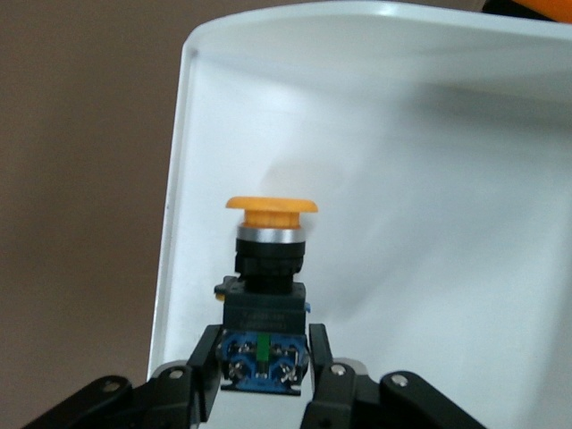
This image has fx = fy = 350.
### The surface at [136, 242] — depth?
40.1 centimeters

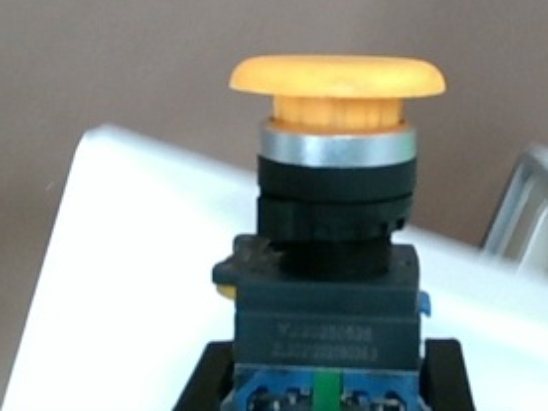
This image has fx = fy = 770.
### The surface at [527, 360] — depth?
24.5 centimeters

